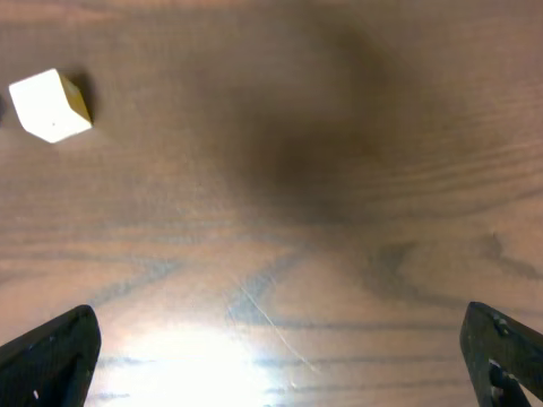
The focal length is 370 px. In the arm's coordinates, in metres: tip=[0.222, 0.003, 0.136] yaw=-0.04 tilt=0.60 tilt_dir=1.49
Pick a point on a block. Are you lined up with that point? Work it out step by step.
Block: pixel (48, 101)
Going straight down, the gripper lands at: (267, 293)
Error right in the picture ≈ -0.135 m
Error up in the picture ≈ 0.116 m
Picture right, in the arm's axes = (cos(yaw), sin(yaw)) = (cos(-0.04), sin(-0.04)) = (0.999, -0.040)
Picture up, in the arm's axes = (-sin(yaw), cos(yaw)) = (0.040, 0.999)
Move = error right × picture right + error up × picture up = -0.135 × (0.999, -0.040) + 0.116 × (0.040, 0.999) = (-0.130, 0.121) m
Goal = tip + move = (0.222, 0.003) + (-0.130, 0.121) = (0.092, 0.124) m
Length of the move = √((-0.130)² + 0.121²) = 0.178 m
Lined up (within 0.02 m)? 0.178 ≥ 0.02, so no
